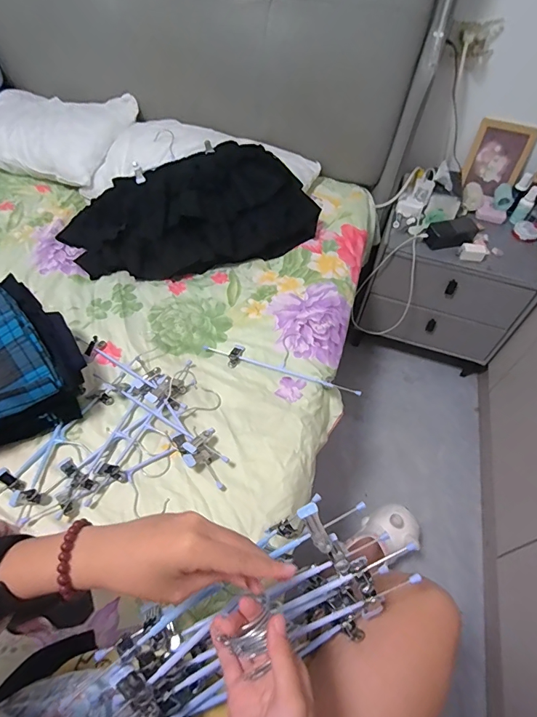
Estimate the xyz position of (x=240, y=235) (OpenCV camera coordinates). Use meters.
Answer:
(-0.062, -0.263, 0.909)

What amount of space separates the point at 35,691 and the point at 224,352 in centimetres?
53.4

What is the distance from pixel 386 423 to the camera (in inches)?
48.09

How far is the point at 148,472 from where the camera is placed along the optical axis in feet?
2.031

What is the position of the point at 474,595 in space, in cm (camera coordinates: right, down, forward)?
(47.6, 55.3, 90.8)

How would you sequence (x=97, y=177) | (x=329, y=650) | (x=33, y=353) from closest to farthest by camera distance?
(x=329, y=650), (x=33, y=353), (x=97, y=177)

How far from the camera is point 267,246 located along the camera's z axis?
0.933 meters

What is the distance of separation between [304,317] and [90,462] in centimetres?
47.6

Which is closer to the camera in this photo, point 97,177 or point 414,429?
point 97,177

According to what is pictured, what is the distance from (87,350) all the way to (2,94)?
0.836 m

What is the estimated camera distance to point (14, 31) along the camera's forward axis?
106.8 centimetres

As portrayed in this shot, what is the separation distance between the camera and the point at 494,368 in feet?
3.928

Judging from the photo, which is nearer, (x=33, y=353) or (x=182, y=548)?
(x=182, y=548)

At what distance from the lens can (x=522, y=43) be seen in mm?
1371

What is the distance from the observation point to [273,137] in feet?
3.738

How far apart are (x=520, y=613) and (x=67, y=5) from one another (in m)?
1.673

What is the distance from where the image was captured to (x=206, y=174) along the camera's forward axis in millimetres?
949

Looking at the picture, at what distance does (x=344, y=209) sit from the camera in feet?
3.523

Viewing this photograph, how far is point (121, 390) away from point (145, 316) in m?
0.186

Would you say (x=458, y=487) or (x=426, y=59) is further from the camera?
(x=458, y=487)

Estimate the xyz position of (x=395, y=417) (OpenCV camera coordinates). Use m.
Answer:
(0.388, 0.184, 1.234)

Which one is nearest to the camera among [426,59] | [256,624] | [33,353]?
[256,624]

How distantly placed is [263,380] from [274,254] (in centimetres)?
35.0
